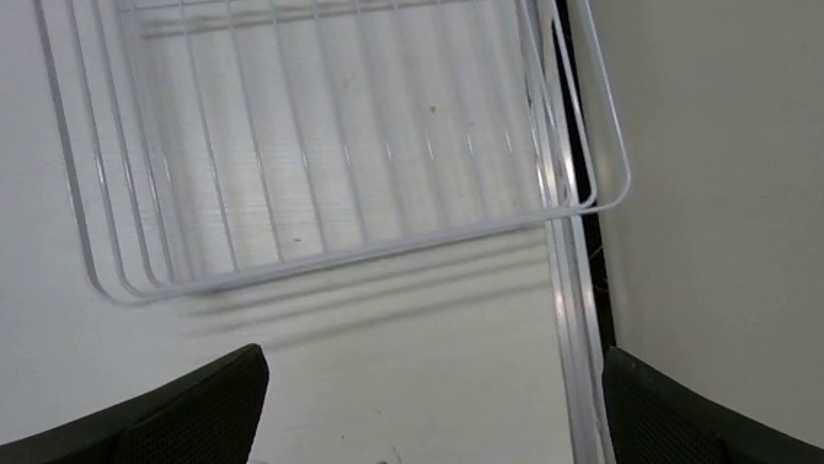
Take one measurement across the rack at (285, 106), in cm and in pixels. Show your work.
Actual span ≈ 38.5 cm
Edge pixels: (61, 127), (562, 37)
Span in the image = sqrt((562 - 61)^2 + (127 - 37)^2) = 509 px
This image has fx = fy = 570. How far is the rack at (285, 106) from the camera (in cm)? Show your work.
Depth = focal length * actual span / span in the image = 570 * 38.5 / 509 = 43.1 cm
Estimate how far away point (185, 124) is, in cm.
41.0
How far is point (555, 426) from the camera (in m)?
0.45
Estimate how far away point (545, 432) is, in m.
0.44
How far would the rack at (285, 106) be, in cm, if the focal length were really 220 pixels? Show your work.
Depth = focal length * actual span / span in the image = 220 * 38.5 / 509 = 16.6 cm
